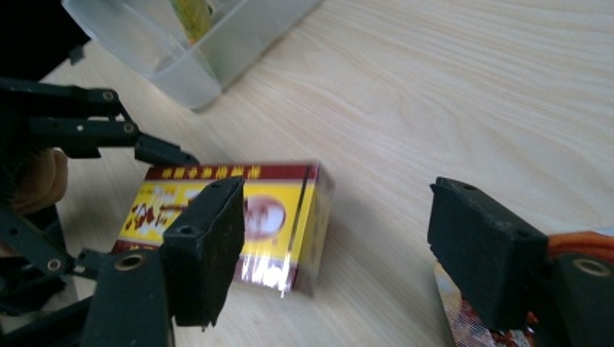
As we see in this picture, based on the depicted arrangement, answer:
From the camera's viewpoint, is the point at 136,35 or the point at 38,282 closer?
the point at 38,282

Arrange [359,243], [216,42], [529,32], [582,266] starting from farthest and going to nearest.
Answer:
1. [216,42]
2. [529,32]
3. [359,243]
4. [582,266]

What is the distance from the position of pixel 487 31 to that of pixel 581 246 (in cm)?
14.6

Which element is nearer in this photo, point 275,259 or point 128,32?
point 275,259

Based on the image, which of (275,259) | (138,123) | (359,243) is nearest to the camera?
(275,259)

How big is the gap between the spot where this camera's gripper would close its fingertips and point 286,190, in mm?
39

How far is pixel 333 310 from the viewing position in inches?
6.12

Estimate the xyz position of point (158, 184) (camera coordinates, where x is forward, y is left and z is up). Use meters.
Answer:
(0.187, 0.088, -0.006)

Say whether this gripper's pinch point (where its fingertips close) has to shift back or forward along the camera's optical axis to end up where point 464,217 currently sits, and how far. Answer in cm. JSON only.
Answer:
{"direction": "back", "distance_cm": 3.0}

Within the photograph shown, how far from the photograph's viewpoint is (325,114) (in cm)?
22.1

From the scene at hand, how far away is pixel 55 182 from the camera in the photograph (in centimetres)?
20.9

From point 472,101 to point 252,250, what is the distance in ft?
0.493

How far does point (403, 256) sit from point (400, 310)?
0.025 m

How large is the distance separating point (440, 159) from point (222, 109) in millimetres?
180

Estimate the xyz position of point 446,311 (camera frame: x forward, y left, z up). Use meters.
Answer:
(0.135, -0.061, -0.059)

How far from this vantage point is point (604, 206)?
0.445ft

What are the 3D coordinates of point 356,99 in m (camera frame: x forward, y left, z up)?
(0.217, -0.035, 0.052)

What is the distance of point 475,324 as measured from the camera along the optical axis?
0.127 metres

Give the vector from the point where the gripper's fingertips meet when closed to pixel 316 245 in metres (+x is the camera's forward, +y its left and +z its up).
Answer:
(0.036, 0.004, -0.025)

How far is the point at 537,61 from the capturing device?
18.1 centimetres

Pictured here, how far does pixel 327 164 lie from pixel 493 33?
137 mm

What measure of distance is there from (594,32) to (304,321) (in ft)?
0.741

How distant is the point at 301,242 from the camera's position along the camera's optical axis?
133 mm

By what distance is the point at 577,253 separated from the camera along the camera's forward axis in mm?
66

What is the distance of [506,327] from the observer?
0.072m

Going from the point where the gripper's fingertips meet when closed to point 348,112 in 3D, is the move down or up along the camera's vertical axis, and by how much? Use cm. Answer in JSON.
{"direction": "up", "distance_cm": 5.1}

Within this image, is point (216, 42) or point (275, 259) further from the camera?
point (216, 42)
